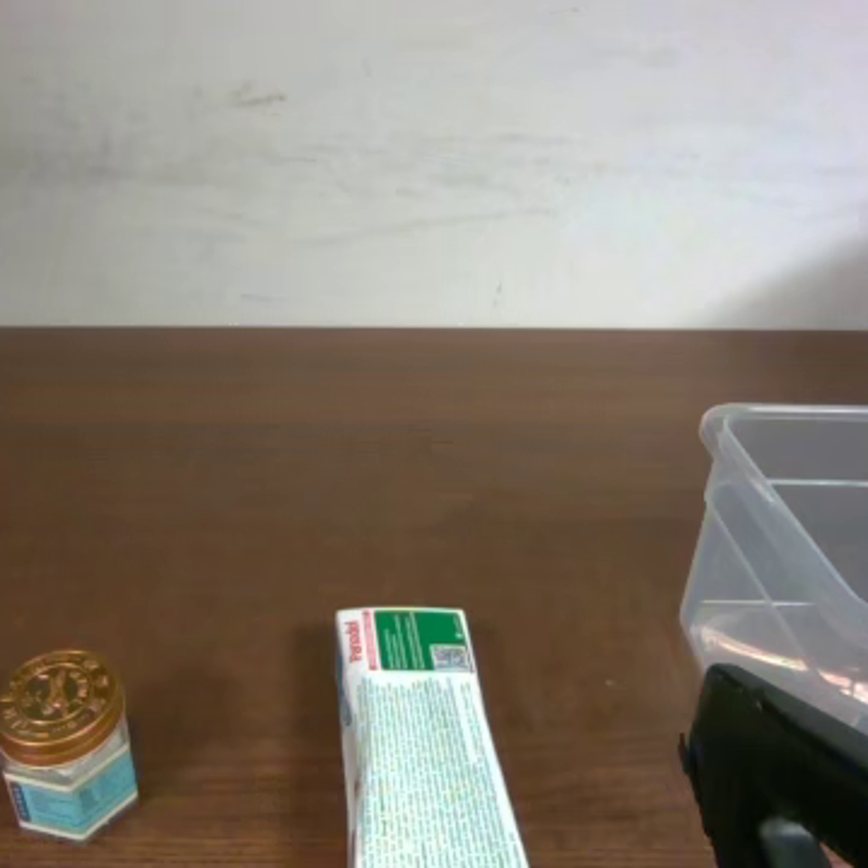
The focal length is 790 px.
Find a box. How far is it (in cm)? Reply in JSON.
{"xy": [425, 739], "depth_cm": 25.6}
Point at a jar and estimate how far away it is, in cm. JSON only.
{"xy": [63, 741], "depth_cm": 23.7}
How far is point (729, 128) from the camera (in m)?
0.555
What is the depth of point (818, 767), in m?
0.072
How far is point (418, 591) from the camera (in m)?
0.365
